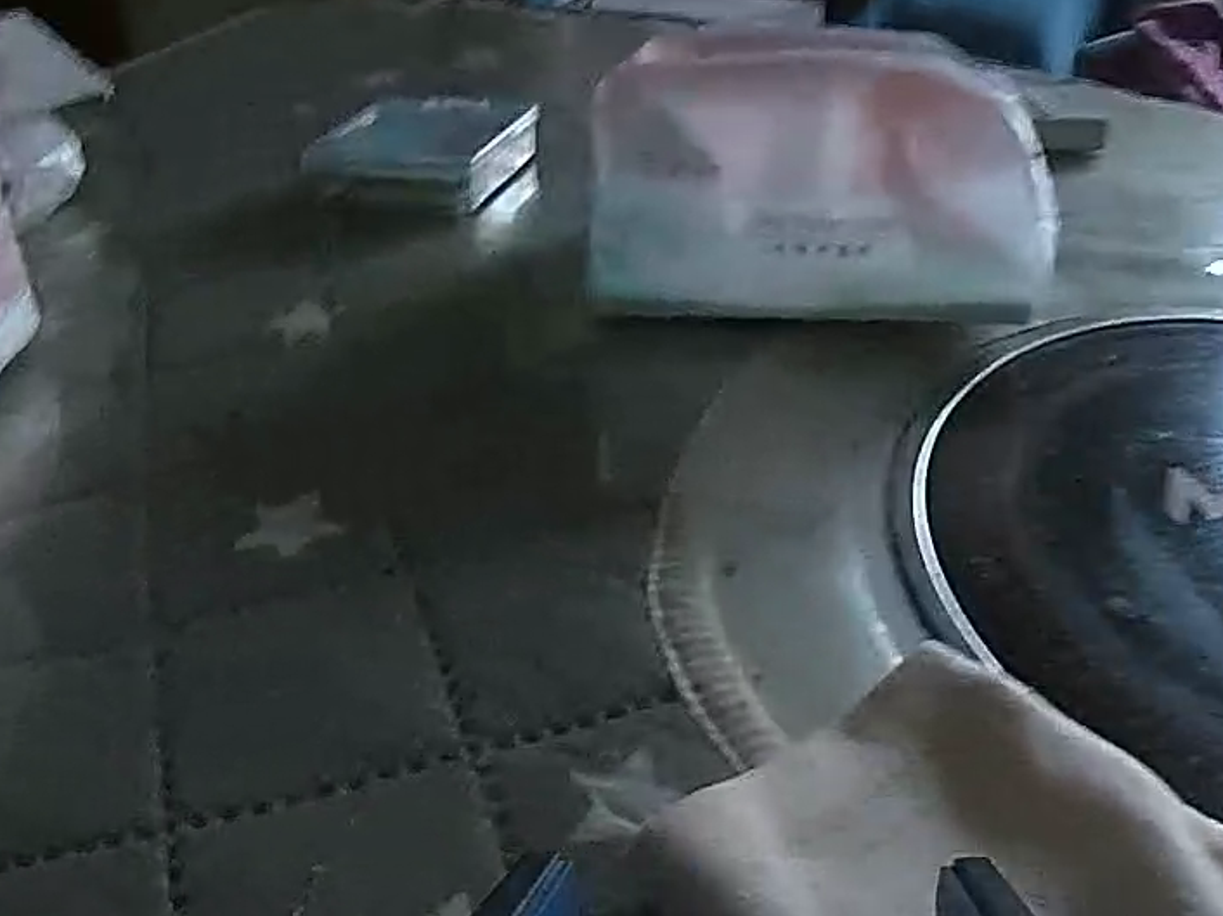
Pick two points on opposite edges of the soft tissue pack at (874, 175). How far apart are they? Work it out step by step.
True span ≈ 12.3 cm
Edges: (591, 170), (1051, 179)
Span in the image = √((1051 − 591)² + (179 − 170)²) = 460 px
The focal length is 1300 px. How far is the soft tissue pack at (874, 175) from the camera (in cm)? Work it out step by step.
Depth = focal length × true span ÷ span in the image = 1300 × 12.3 ÷ 460 = 34.8 cm
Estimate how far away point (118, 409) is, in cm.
31.7
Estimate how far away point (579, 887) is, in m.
0.204
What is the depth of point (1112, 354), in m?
0.361
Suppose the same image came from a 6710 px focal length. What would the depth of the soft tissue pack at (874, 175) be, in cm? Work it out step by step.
Depth = focal length × true span ÷ span in the image = 6710 × 12.3 ÷ 460 = 179.4 cm
